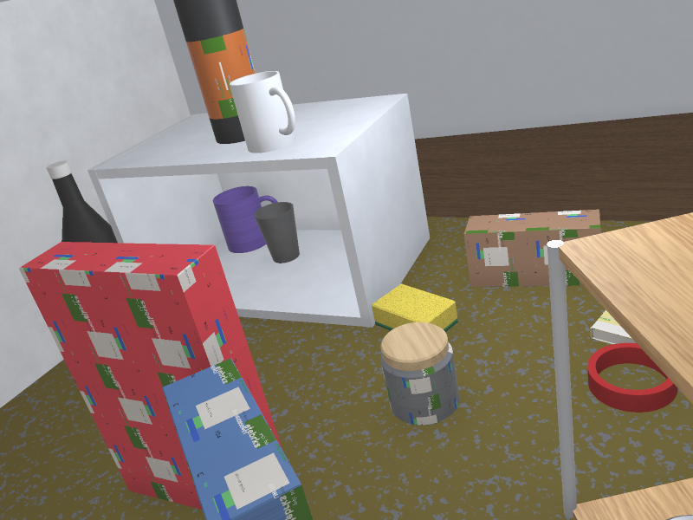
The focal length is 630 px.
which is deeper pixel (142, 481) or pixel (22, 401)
pixel (22, 401)
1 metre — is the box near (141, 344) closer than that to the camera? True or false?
true
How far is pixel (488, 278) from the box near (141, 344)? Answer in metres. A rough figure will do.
0.56 metres
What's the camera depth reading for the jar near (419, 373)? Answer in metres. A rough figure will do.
0.69 metres
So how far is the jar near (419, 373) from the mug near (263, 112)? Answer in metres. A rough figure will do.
0.42 metres
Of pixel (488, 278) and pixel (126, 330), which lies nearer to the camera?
pixel (126, 330)
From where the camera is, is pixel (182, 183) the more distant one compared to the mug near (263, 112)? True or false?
true
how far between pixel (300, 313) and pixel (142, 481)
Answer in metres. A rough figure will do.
0.35 metres
